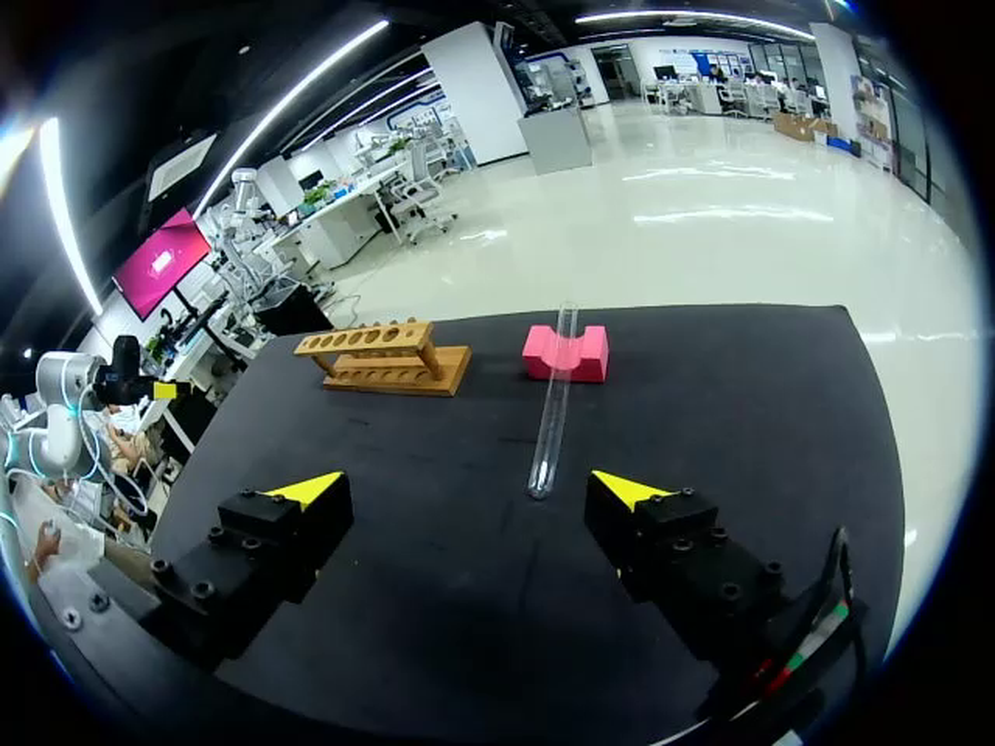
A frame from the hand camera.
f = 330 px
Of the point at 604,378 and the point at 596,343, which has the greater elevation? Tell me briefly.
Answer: It's the point at 596,343.
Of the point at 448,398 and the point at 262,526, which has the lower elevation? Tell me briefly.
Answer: It's the point at 448,398.
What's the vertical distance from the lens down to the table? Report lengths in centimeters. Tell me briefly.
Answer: It's 26.1 centimetres up.
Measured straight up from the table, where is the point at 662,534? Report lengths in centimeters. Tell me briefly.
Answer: It's 17.5 centimetres up.
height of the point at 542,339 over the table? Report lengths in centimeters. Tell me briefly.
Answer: It's 3.7 centimetres up.
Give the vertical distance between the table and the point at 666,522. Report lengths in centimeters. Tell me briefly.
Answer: It's 17.7 centimetres up.
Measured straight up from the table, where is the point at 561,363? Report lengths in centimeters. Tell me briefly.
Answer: Its height is 2.1 centimetres.
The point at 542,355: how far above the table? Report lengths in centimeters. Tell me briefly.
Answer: It's 3.5 centimetres up.
